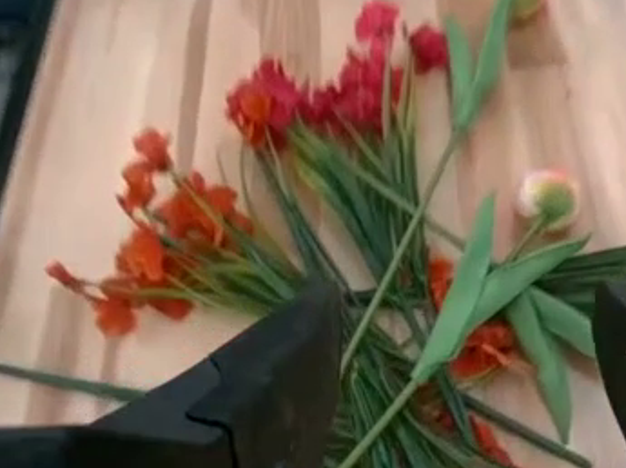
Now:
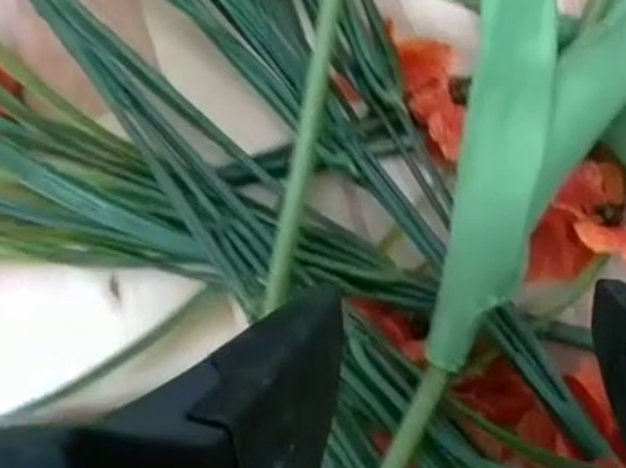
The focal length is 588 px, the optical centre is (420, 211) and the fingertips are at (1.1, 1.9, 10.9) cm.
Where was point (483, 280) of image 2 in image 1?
[439, 353]
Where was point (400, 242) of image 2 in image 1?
[411, 345]
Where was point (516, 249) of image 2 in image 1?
[458, 346]
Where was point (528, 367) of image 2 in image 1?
[451, 402]
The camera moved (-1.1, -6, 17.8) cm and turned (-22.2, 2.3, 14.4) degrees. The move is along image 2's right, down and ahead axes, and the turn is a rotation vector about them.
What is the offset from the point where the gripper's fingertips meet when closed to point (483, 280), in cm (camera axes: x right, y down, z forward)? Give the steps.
Same point in image 1: (439, 353)
Lens distortion: small
With the camera's turn undone = (439, 353) rotated by (22.2, -2.3, -14.4) degrees = (421, 118)
Parallax in y = 118 - 280 = -162 px
Pixels from centre = 118 - 211 = -93 px
Depth = (focal length * move down - pixels from centre * move ahead) / parallax = (588 * (-6) - (-93) * 17.8) / (-162) = (-3528 - (-1655.4)) / (-162) = -1872.6 / (-162) = 11.6 cm
Right of the camera = (x - centre x) * depth / focal length = (483 - 420) * 11.6 / 588 = 1.2 cm
Down from the camera = (y - centre y) * depth / focal length = (280 - 211) * 11.6 / 588 = 1.4 cm
From the fingertips = (right, down, depth) - fingertips = (1.2, 1.4, 11.6) - (1.1, 1.9, 10.9) = (0.1, -0.5, 0.7) cm
Is that point where the fingertips would close? maybe
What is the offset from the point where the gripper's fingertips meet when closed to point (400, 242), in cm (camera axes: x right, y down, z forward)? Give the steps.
Same point in image 1: (411, 345)
Lens distortion: small
With the camera's turn undone = (411, 345) rotated by (22.2, -2.3, -14.4) degrees = (392, 117)
Parallax in y = 117 - 242 = -125 px
Pixels from centre = 117 - 211 = -94 px
Depth = (focal length * move down - pixels from centre * move ahead) / parallax = (588 * (-6) - (-94) * 17.8) / (-125) = (-3528 - (-1673.2)) / (-125) = -1854.8 / (-125) = 14.8 cm
Right of the camera = (x - centre x) * depth / focal length = (400 - 420) * 14.8 / 588 = -0.5 cm
Down from the camera = (y - centre y) * depth / focal length = (242 - 211) * 14.8 / 588 = 0.8 cm
From the fingertips = (right, down, depth) - fingertips = (-0.5, 0.8, 14.8) - (1.1, 1.9, 10.9) = (-1.6, -1.1, 3.9) cm
Is that point where the fingertips would close? no
